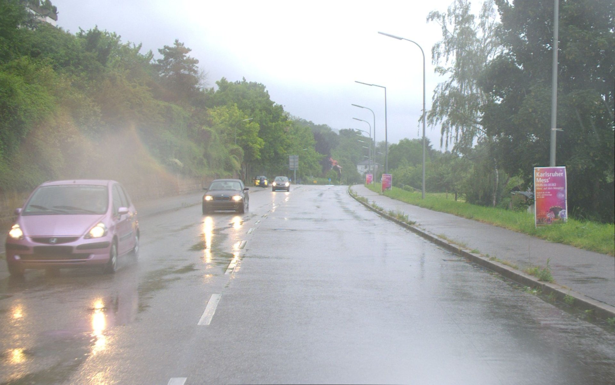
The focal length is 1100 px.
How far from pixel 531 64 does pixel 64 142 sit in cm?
1975

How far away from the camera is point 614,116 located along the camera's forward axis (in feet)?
134

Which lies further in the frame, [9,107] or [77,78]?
[77,78]

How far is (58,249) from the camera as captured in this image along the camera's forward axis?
17371 millimetres

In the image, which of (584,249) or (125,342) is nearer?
(125,342)

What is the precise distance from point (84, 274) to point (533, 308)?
7.57 meters

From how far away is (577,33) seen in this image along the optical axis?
40961 millimetres

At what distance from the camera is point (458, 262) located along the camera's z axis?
69.0ft

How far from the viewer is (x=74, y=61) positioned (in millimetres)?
46671

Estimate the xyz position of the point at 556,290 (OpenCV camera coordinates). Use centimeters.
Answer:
(340, 136, 1482)

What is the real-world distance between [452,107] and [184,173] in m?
19.5

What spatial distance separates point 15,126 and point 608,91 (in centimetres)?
2162

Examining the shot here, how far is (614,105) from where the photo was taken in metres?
40.8

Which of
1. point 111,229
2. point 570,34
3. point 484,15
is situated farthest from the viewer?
point 484,15

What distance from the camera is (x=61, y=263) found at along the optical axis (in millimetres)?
17353

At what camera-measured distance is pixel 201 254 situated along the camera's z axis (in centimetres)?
2147

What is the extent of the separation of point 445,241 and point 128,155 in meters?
30.6

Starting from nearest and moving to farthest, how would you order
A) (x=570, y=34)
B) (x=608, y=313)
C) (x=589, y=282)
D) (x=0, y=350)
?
1. (x=0, y=350)
2. (x=608, y=313)
3. (x=589, y=282)
4. (x=570, y=34)

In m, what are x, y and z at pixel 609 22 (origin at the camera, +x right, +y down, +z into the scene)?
(12.13, -6.55, 43.77)

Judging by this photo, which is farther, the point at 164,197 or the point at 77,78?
the point at 164,197

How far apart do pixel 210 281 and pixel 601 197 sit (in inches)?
1230

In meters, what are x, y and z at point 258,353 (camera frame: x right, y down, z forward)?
(-0.42, 1.43, 9.64)

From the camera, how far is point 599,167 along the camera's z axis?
136ft
